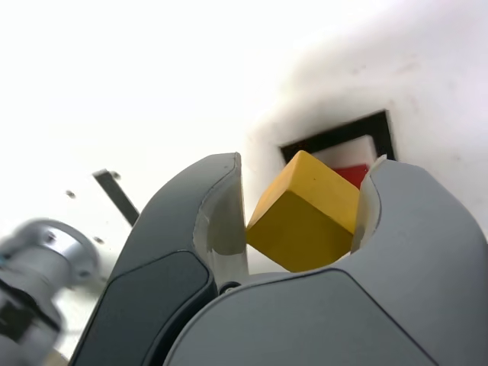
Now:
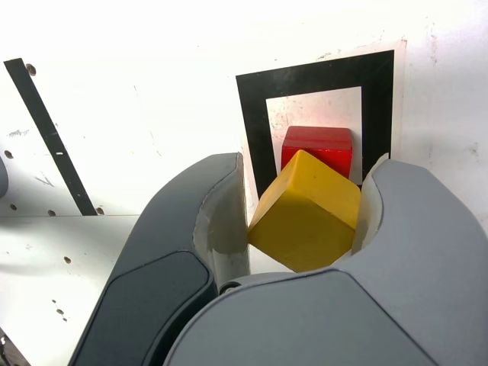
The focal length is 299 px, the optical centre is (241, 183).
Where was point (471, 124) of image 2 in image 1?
[451, 142]
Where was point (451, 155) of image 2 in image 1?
[443, 165]
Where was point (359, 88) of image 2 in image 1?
[369, 136]
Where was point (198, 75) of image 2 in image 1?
[250, 153]
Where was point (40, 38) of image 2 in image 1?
[122, 152]
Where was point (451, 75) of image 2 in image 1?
[429, 116]
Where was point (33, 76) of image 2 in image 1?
[118, 180]
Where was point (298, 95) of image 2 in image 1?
[326, 150]
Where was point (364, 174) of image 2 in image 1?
hidden
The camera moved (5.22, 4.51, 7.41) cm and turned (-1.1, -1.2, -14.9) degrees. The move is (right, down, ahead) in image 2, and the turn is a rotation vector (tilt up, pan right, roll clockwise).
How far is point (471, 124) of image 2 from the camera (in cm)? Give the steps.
Same point in image 1: (451, 142)
Lens distortion: small
Corrected for the turn = (451, 142) rotated by (1.1, 1.2, 14.9) degrees = (465, 193)
Disparity in y = 193 - 124 = 69 px
Pixels from centre = 193 - 183 = 10 px
Depth = (focal length × move down - pixels from centre × move ahead) / disparity = (299 × 4.51 - 10 × 7.41) / 69 = (1348.49 - 74.1) / 69 = 1274.39 / 69 = 18.5 cm
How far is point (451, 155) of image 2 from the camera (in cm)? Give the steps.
Same point in image 1: (443, 165)
Lens distortion: small
Corrected for the turn = (443, 165) rotated by (1.1, 1.2, 14.9) degrees = (451, 213)
Disparity in y = 213 - 155 = 58 px
Pixels from centre = 213 - 183 = 30 px
Depth = (focal length × move down - pixels from centre × move ahead) / disparity = (299 × 4.51 - 30 × 7.41) / 58 = (1348.49 - 222.3) / 58 = 1126.19 / 58 = 19.4 cm
